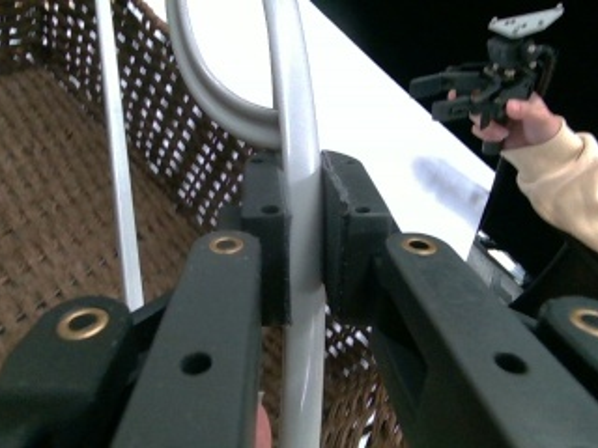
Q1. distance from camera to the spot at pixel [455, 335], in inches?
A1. Around 2.3 inches

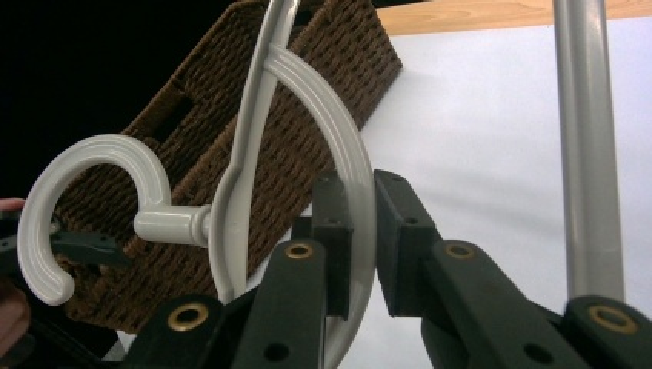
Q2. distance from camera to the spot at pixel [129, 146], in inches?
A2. Around 3.8 inches

